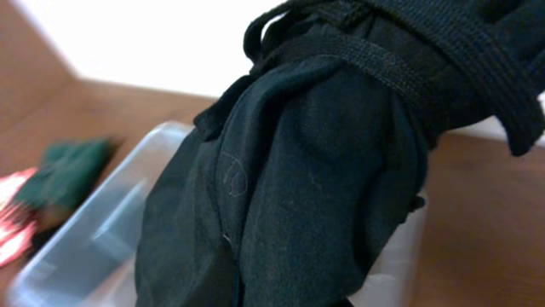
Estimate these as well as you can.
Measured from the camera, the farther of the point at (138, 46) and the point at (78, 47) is the point at (78, 47).
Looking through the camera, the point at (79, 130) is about 74.7 centimetres away.
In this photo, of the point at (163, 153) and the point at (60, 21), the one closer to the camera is the point at (163, 153).
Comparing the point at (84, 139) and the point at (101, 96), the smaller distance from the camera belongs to the point at (84, 139).
